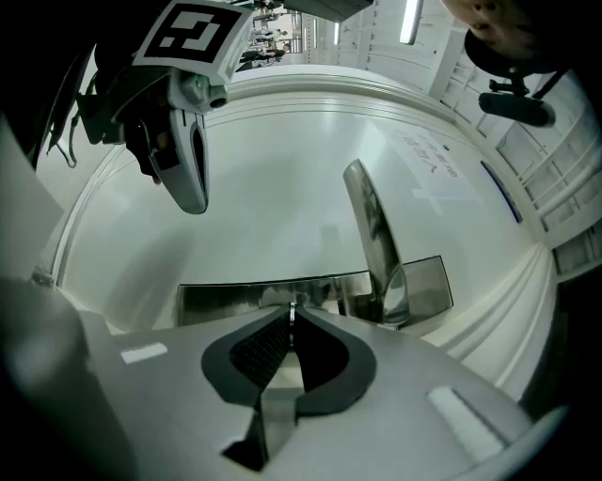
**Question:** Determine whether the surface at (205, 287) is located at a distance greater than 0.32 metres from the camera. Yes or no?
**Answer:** No

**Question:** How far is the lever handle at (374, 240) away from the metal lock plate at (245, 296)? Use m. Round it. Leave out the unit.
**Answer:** 0.13

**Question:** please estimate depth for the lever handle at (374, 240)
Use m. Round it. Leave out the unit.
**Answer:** 0.10

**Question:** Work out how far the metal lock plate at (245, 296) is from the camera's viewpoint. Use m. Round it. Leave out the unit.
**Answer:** 0.14

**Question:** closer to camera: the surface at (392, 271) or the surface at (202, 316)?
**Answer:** surface at (392, 271)

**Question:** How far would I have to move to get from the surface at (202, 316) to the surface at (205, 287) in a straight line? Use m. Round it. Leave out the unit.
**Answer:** 0.03

